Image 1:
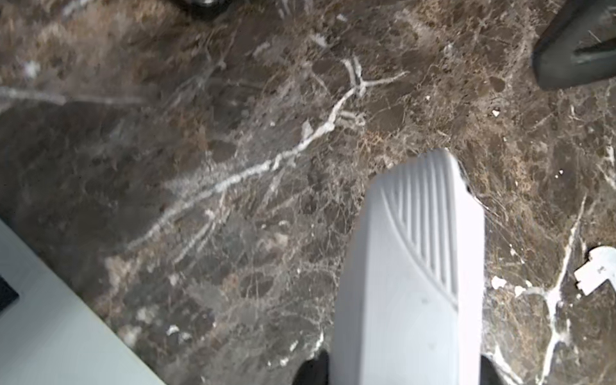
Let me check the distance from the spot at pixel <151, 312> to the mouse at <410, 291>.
22.2 centimetres
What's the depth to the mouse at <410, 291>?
7.7 centimetres
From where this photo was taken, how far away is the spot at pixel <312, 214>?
30.1 centimetres
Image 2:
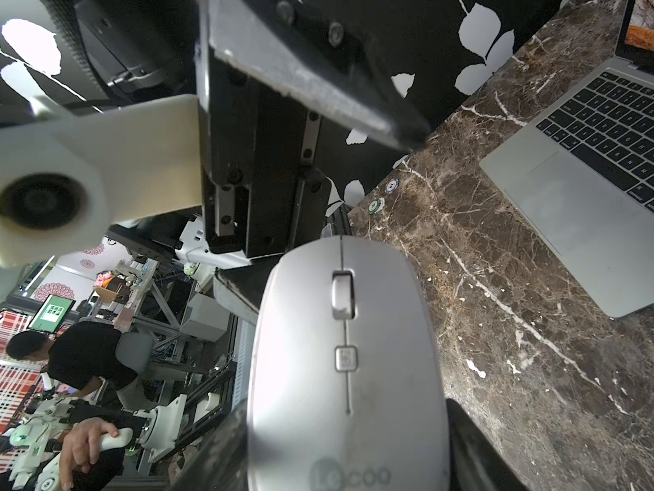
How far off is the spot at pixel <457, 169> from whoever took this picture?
51.8 centimetres
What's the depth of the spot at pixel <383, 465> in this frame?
7.3 centimetres
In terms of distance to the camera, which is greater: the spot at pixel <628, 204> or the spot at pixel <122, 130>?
the spot at pixel <628, 204>
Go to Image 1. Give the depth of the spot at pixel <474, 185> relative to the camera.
33.4 centimetres
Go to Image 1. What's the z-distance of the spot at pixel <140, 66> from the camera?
30.4 centimetres
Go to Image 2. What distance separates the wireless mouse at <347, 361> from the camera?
8.6 centimetres
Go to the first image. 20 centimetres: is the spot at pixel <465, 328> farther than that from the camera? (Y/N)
N
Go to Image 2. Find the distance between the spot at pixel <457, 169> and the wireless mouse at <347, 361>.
52.5 centimetres
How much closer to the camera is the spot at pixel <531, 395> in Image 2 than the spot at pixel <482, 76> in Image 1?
7.5 centimetres
